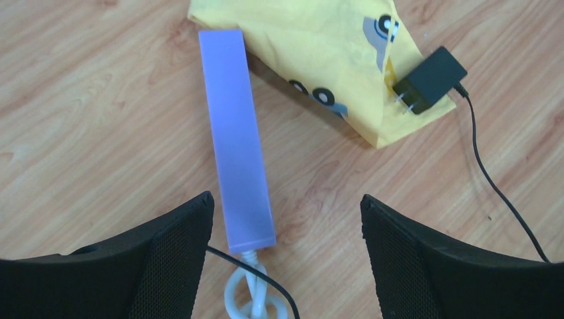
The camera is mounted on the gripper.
- The black adapter plug seen at (437, 74) is the target. Which way does the purple power strip seen at (249, 225) have to move in the image to reach it, right or left?
- right
- Image-space vertical direction needed to move the purple power strip seen at (249, 225) onto the black adapter plug seen at (437, 74): up or down?
- up
